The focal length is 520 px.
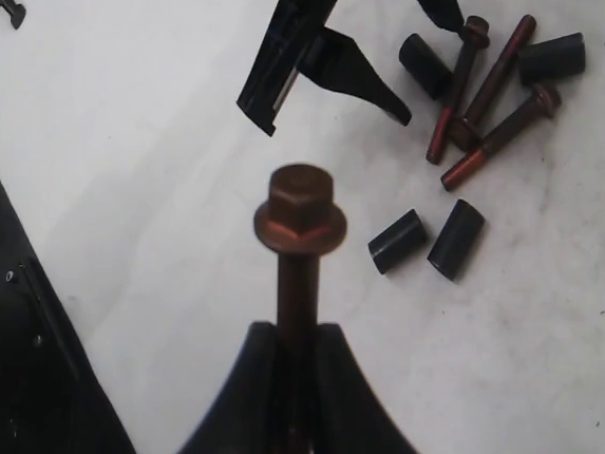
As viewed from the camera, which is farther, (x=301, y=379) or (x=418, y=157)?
(x=418, y=157)

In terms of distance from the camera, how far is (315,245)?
9.5cm

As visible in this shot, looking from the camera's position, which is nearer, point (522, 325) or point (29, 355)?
point (522, 325)

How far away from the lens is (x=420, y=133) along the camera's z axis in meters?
0.31

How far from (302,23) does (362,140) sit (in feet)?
0.35

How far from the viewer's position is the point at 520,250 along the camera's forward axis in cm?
28.0

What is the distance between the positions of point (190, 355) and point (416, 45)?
0.26 metres

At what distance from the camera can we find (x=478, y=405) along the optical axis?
0.900ft

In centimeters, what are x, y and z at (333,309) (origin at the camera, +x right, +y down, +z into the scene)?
(1.9, 5.0, 32.0)

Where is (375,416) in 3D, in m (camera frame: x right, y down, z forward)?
(0.012, 0.031, 0.089)

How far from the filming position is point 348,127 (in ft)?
1.09

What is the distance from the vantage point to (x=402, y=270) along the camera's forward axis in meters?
0.30

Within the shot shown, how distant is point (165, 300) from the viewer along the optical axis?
0.40 meters

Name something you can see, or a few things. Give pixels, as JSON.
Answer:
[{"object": "held bolt", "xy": [300, 209]}]

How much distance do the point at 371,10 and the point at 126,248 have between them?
259mm

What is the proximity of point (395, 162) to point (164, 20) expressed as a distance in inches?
10.03

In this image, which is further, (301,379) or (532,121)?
(532,121)

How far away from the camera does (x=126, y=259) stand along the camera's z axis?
16.57 inches
